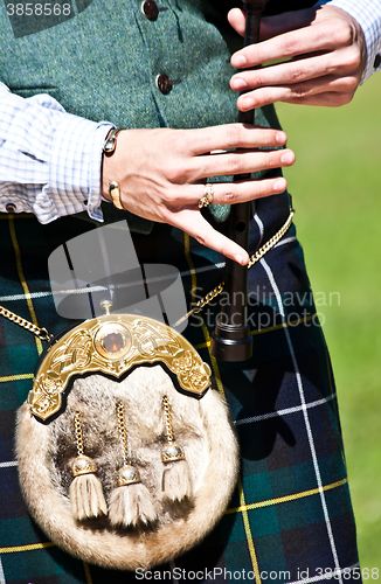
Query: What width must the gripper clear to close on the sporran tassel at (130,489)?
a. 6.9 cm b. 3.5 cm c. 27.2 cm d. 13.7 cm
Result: b
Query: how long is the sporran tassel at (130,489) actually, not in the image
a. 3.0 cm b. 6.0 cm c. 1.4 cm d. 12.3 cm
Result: d
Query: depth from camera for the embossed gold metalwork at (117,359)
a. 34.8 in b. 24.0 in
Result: a
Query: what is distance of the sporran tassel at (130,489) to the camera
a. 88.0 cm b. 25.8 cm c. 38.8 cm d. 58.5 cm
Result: a
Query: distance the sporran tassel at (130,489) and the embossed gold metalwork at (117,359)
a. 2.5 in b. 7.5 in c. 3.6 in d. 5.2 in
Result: d
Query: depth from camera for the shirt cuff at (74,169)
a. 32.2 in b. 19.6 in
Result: a
